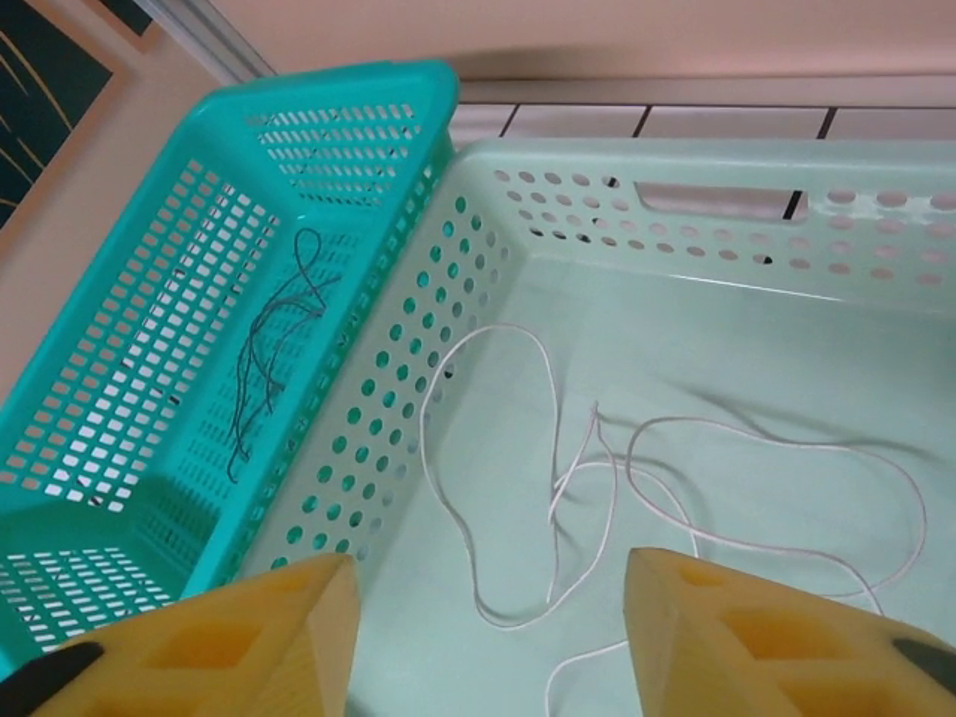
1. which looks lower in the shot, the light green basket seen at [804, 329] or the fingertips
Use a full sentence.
The fingertips are lower in the shot.
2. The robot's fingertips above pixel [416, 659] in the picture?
Yes.
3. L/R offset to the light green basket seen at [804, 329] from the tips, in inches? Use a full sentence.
Laterally, the light green basket seen at [804, 329] lies away from the gripper tips by 5.5 in right.
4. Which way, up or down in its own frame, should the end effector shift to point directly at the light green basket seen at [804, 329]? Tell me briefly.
Go down.
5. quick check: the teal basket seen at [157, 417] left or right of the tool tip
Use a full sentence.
To bring the tool in line with the teal basket seen at [157, 417], nudge it left.
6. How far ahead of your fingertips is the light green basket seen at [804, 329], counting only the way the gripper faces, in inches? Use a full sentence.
The approach-axis offset between the TCP and the light green basket seen at [804, 329] is 6.6 in.
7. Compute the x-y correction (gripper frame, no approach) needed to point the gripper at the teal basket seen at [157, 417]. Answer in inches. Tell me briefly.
It's 9.4 in left and 6.1 in down.
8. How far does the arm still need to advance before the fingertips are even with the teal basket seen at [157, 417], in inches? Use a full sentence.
To be level with the teal basket seen at [157, 417], the gripper must still advance 11.8 in.
